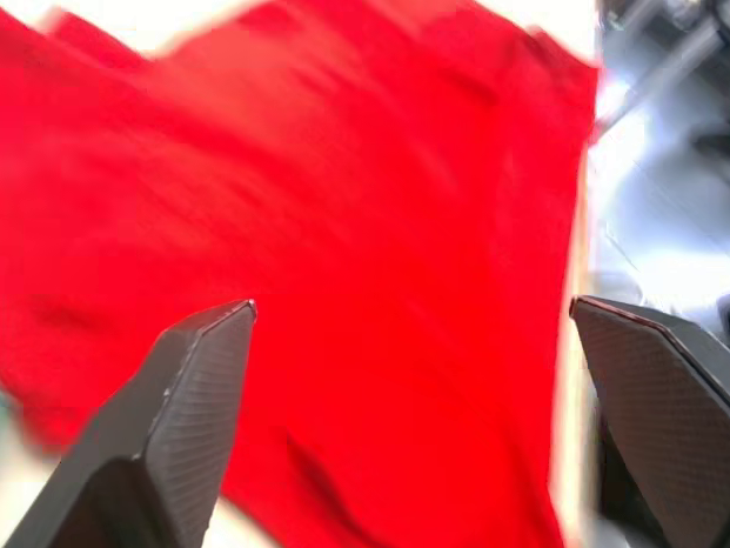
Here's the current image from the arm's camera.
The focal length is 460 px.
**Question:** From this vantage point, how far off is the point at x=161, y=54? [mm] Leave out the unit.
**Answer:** 237

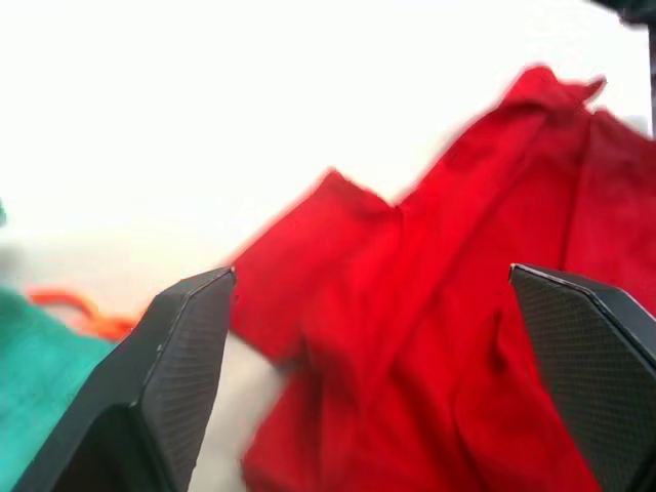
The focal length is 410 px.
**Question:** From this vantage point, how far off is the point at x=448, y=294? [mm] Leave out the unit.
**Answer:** 217

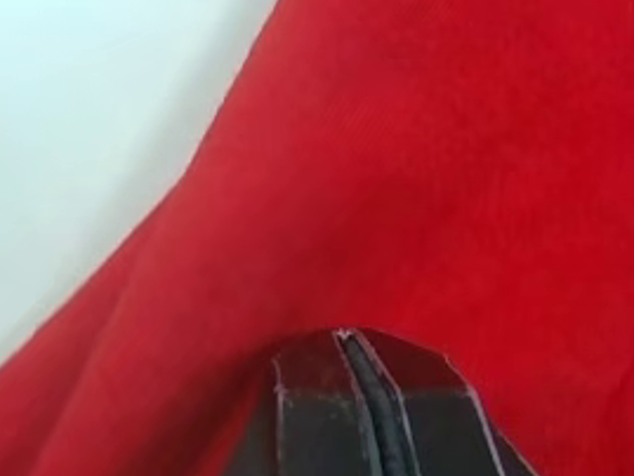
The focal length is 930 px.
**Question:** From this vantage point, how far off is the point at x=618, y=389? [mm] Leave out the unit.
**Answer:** 100

